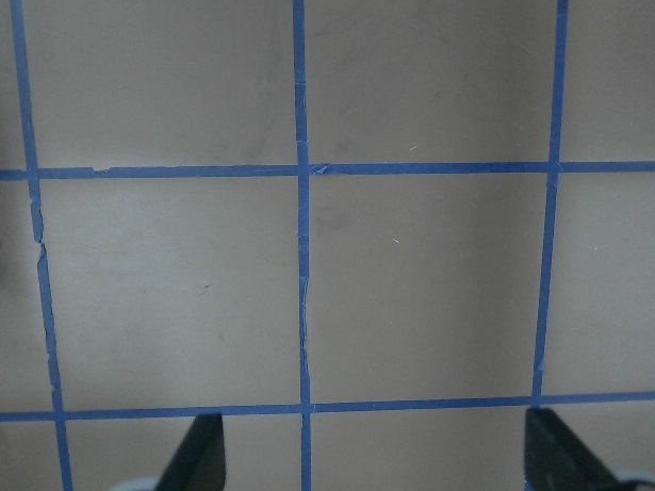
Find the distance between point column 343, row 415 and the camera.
50 cm

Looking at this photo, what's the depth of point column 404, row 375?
50 cm

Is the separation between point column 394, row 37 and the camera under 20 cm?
No

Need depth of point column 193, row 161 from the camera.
45 cm

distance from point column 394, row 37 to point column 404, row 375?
32 cm

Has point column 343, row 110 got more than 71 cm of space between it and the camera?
No

